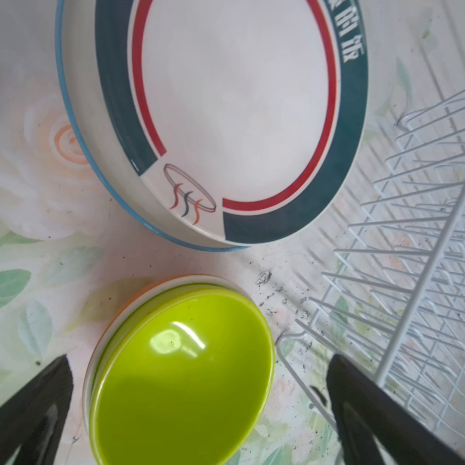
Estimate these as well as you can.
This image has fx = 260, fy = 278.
How much should the hand move in the plane normal to the approach direction to point right at the lime-green bowl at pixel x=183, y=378?
(A) left 1.1 cm, up 8.6 cm (B) left 1.1 cm, down 8.6 cm
(B) left 1.1 cm, down 8.6 cm

Determine whether the dish rack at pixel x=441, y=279 is within 30 cm of the end-effector fingertips.
(A) Yes (B) No
(B) No

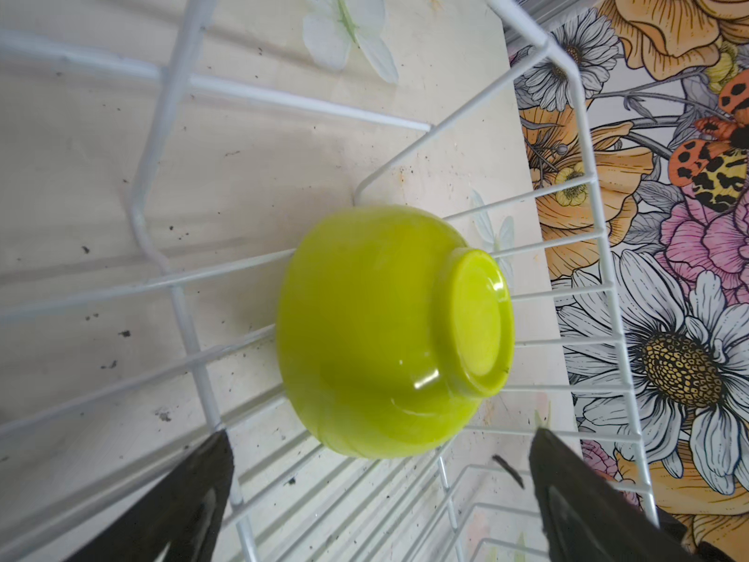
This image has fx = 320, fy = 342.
How much should the hand move in the plane normal to the approach direction to point right at the lime-green bowl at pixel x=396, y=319?
(A) right 0.5 cm, up 2.8 cm (B) right 0.5 cm, down 2.8 cm
(A) right 0.5 cm, up 2.8 cm

